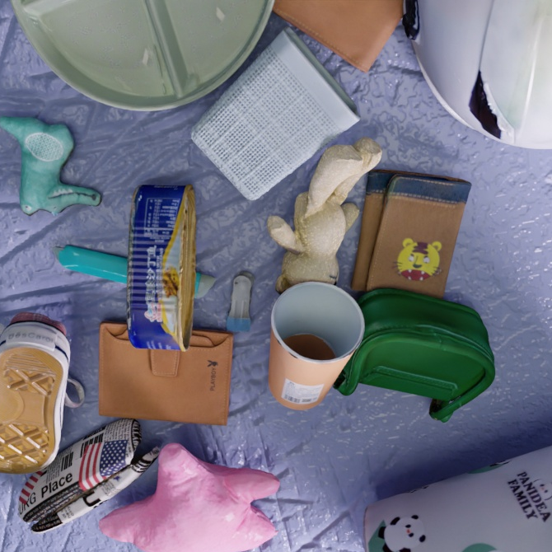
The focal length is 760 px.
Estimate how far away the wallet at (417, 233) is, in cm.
68.1
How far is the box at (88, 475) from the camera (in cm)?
77.1
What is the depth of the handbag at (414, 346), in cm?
69.4
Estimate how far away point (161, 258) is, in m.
0.647
